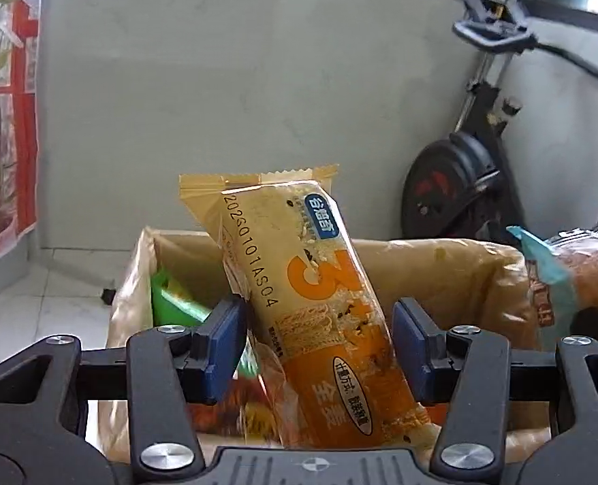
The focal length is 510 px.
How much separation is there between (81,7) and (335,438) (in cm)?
141.5

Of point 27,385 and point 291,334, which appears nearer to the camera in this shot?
point 27,385

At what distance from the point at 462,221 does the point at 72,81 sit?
46.61 inches

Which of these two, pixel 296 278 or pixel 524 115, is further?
pixel 524 115

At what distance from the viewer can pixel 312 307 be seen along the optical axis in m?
0.131

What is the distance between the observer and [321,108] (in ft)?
5.154

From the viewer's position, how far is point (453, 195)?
1414 mm

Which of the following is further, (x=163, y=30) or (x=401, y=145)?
(x=401, y=145)

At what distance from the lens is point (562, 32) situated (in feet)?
4.281

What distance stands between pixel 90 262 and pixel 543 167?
1.448 m

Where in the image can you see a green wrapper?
(173, 305)

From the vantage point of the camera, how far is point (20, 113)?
3.596ft

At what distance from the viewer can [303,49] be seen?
1.469 meters

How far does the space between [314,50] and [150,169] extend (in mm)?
620

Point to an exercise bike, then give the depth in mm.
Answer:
(483, 149), 1349 mm

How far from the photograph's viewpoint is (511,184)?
1.281 meters

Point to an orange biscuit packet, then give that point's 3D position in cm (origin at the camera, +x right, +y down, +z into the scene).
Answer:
(319, 326), at (0.5, 2.2, 13.0)

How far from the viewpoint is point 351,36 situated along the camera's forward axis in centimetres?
149.7

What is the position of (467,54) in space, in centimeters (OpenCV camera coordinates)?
(58.5, -64.4, 160.3)

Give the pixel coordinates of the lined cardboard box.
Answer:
(470, 271)

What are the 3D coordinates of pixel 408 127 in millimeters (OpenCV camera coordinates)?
(377, -394, 1690)
